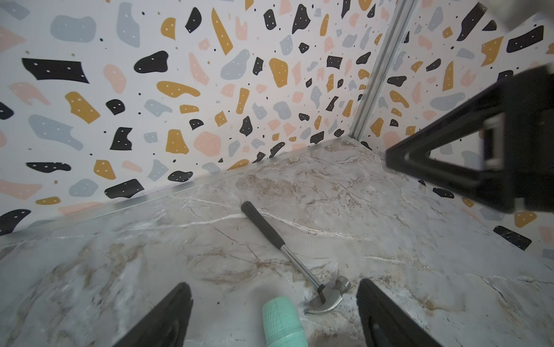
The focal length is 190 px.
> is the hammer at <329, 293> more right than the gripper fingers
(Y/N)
Y
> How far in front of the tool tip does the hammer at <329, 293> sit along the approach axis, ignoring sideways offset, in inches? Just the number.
4.7
